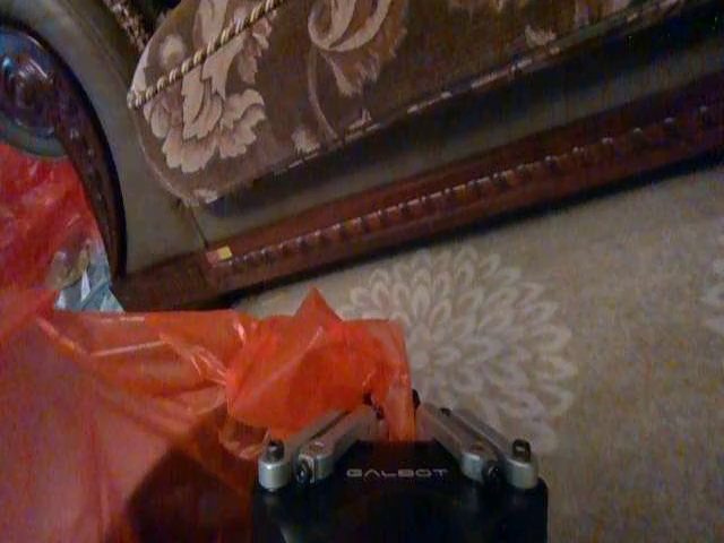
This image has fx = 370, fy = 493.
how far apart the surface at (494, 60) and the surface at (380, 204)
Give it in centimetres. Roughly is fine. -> Roughly 27 cm.
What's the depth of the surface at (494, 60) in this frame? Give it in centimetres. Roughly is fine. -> Its depth is about 44 cm.
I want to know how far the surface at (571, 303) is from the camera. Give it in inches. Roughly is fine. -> I'd estimate 22 in.
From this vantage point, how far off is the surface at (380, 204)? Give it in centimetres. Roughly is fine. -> Roughly 65 cm.
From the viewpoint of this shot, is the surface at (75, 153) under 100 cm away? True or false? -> True
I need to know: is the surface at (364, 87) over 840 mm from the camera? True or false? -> False
